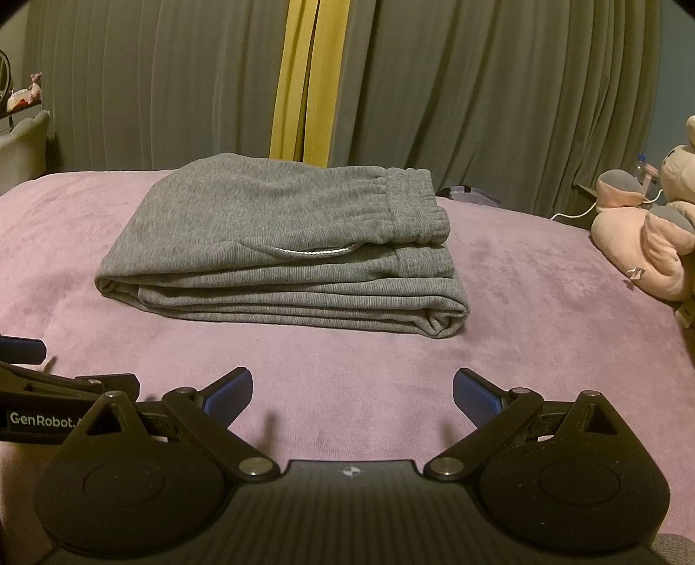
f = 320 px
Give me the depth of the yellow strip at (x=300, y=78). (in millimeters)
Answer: Around 1003 millimeters.
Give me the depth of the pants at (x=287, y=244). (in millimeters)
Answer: Around 221 millimeters.
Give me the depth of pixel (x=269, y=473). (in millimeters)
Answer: Around 53 millimeters.
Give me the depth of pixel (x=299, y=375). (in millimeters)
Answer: Around 204 millimeters.
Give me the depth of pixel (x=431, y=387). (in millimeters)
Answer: Around 210 millimeters.
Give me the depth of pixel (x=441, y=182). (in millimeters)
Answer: Around 1247 millimeters.
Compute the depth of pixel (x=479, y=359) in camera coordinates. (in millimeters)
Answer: Around 244 millimeters.
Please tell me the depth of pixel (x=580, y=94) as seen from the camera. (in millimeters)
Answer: Around 944 millimeters.
